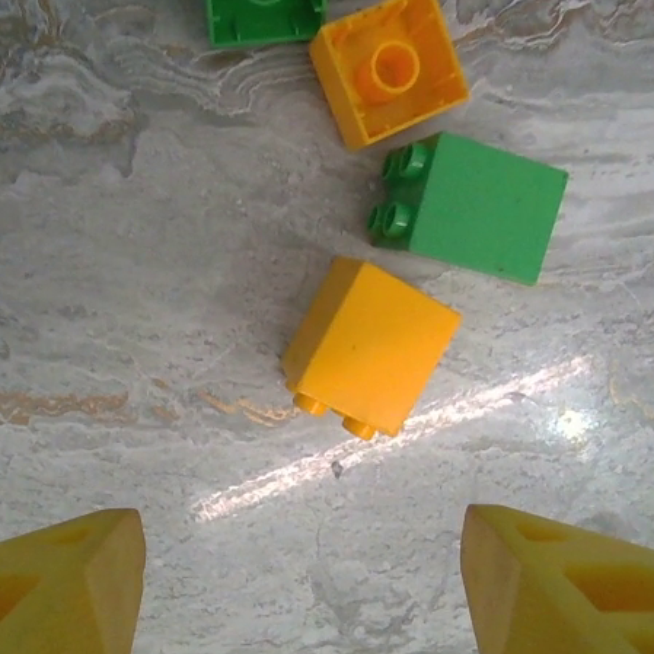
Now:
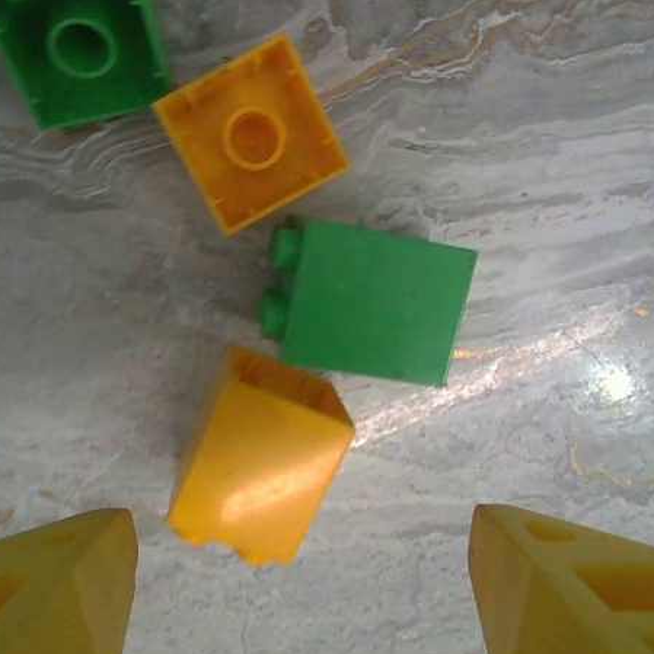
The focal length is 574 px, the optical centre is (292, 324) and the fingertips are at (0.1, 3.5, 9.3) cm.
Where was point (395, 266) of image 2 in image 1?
[505, 177]
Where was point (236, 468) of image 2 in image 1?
[361, 342]
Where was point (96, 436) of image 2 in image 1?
[211, 331]
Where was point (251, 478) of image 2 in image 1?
[372, 353]
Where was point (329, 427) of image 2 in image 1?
[443, 314]
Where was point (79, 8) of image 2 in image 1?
out of view
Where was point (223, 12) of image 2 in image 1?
out of view
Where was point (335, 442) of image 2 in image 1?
[446, 327]
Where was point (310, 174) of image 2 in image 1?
[437, 101]
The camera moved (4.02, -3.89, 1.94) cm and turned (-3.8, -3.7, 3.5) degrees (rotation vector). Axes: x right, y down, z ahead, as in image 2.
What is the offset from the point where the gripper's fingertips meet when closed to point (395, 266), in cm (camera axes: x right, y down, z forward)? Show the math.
Same point in image 1: (505, 177)
Lens distortion: small
Without the rotation = (505, 177) rotated by (3.8, 3.7, -3.5) degrees = (542, 117)
Shift in y = 117 − 266 = -149 px
Pixels from centre = 117 − 324 = -207 px
Depth = (focal length × move down − pixels from centre × move ahead) ÷ shift = (574 × (-3.89) − (-207) × 1.94) ÷ (-149) = (-2232.86 − (-401.58)) ÷ (-149) = -1831.28 ÷ (-149) = 12.3 cm
Right of the camera = (x − centre x) × depth ÷ focal length = (395 − 292) × 12.3 ÷ 574 = 2.2 cm
Down from the camera = (y − centre y) × depth ÷ focal length = (266 − 324) × 12.3 ÷ 574 = -1.2 cm
From the fingertips = (right, down, depth) − fingertips = (2.2, -1.2, 12.3) − (0.1, 3.5, 9.3) = (2.1, -4.7, 3.0) cm
Between the fingers? no
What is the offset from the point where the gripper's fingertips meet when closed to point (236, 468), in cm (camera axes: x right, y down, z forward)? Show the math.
Same point in image 1: (361, 342)
Lens distortion: small
Without the rotation = (361, 342) rotated by (3.8, 3.7, -3.5) degrees = (399, 298)
Shift in y = 298 − 468 = -170 px
Pixels from centre = 298 − 324 = -26 px
Depth = (focal length × move down − pixels from centre × move ahead) ÷ shift = (574 × (-3.89) − (-26) × 1.94) ÷ (-170) = (-2232.86 − (-50.44)) ÷ (-170) = -2182.42 ÷ (-170) = 12.8 cm
Right of the camera = (x − centre x) × depth ÷ focal length = (236 − 292) × 12.8 ÷ 574 = -1.2 cm
Down from the camera = (y − centre y) × depth ÷ focal length = (468 − 324) × 12.8 ÷ 574 = 3.2 cm
From the fingertips = (right, down, depth) − fingertips = (-1.2, 3.2, 12.8) − (0.1, 3.5, 9.3) = (-1.3, -0.3, 3.5) cm
Between the fingers? no
